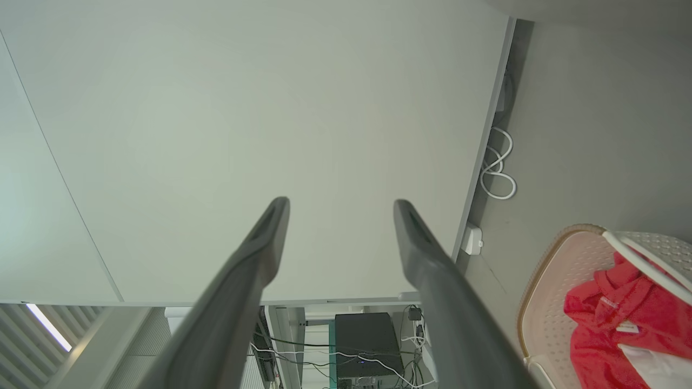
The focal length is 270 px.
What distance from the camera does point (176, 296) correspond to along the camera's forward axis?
0.925m

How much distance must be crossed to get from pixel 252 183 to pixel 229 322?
71.2cm

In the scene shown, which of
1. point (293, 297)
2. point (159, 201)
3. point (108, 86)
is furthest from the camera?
point (293, 297)

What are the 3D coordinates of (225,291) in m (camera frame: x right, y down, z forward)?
(-0.030, 0.025, 0.067)

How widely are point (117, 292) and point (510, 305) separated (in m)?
1.274

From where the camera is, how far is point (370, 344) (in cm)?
196.6

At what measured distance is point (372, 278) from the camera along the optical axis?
93.7cm

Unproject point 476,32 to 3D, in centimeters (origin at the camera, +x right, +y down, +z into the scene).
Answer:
(30.3, -36.6, 59.2)

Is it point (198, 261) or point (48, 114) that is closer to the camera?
point (48, 114)

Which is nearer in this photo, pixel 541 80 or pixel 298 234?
pixel 541 80

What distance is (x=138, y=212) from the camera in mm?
753

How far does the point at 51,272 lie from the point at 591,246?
1455 mm

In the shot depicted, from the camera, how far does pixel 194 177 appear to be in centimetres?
71.2

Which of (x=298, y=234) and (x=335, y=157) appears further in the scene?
(x=298, y=234)

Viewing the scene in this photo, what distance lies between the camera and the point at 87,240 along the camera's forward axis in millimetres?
792

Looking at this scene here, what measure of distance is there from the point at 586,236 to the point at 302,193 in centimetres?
61.5

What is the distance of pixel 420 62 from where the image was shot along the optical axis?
2.020 ft

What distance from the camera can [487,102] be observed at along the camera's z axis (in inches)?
26.33

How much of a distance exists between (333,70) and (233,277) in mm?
624

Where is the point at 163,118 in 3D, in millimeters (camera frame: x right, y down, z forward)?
(-437, -180, 633)

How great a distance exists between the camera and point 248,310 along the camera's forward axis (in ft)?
0.228

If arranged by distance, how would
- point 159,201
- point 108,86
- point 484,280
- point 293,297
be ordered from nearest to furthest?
1. point 108,86
2. point 159,201
3. point 484,280
4. point 293,297

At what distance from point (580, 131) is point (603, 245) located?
24.7 centimetres
